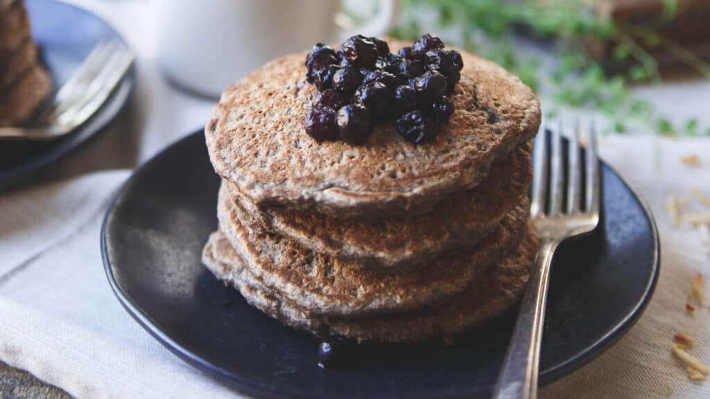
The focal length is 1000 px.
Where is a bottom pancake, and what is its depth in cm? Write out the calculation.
Position in the image: (384, 326)
Edges: (205, 264), (514, 301)
Size in the image = √((514 - 205)² + (301 - 264)²) = 311 px
True size ≈ 11.3 cm
Distance from the camera = focal length × true size / size in the image = 1000 × 11.3 / 311 = 36.3 cm
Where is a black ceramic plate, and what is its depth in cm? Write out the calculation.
Position in the image: (369, 370)
Edges: (109, 281), (638, 315)
Size in the image = √((638 - 109)² + (315 - 281)²) = 530 px
True size ≈ 19.4 cm
Distance from the camera = focal length × true size / size in the image = 1000 × 19.4 / 530 = 36.6 cm
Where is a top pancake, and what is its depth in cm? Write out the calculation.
Position in the image: (373, 166)
Edges: (208, 149), (534, 132)
Size in the image = √((534 - 208)² + (149 - 132)²) = 326 px
True size ≈ 11.4 cm
Distance from the camera = focal length × true size / size in the image = 1000 × 11.4 / 326 = 35.0 cm
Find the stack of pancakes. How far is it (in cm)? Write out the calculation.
Position in the image: (374, 208)
Edges: (217, 206), (527, 215)
Size in the image = √((527 - 217)² + (215 - 206)²) = 310 px
True size ≈ 11.0 cm
Distance from the camera = focal length × true size / size in the image = 1000 × 11.0 / 310 = 35.5 cm
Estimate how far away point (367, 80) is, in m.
0.353
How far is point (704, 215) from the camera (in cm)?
45.1
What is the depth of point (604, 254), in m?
0.400
